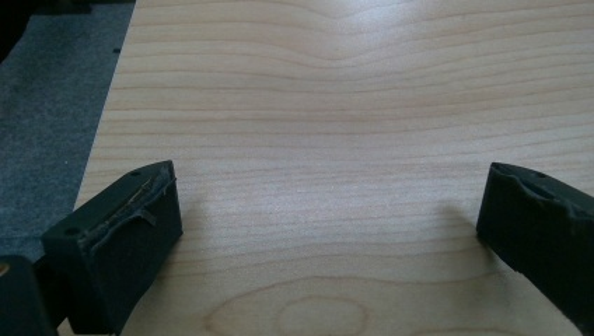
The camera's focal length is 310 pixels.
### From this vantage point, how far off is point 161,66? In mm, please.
The camera is 124mm from point 161,66.

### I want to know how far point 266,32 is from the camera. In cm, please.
The depth is 13.1cm.

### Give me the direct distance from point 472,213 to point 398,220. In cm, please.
Around 2.4cm, point to point.

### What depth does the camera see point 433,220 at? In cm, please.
Approximately 9.6cm.

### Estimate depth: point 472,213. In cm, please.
I'd estimate 9.7cm.

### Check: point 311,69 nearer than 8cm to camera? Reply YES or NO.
NO

